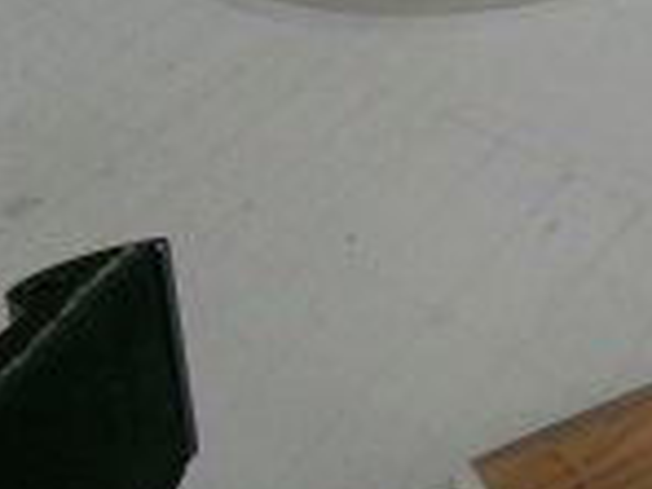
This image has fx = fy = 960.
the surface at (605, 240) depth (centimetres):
19.4
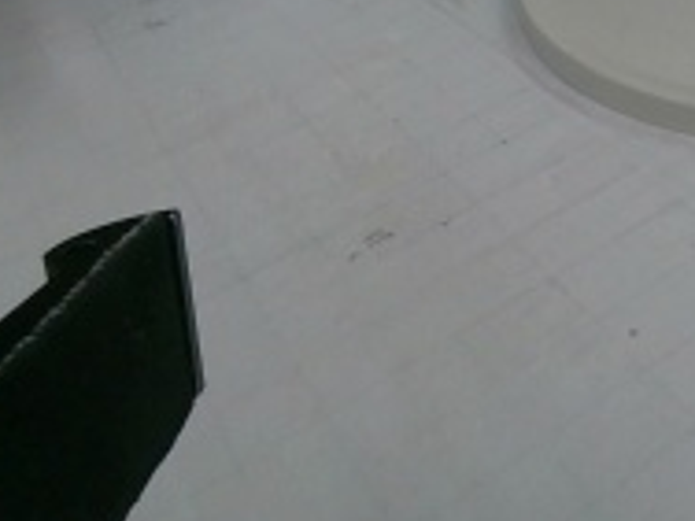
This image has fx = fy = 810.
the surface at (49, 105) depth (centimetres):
34.3
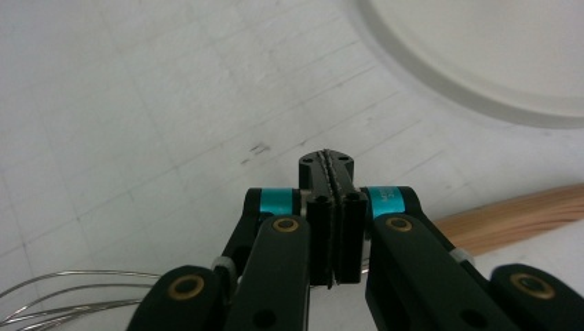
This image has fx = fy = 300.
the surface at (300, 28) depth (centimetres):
17.2
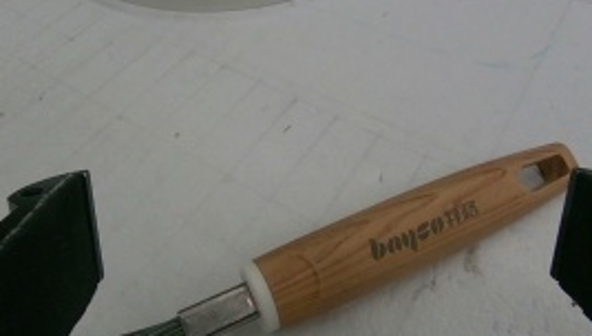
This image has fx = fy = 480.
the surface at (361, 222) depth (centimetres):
14.3
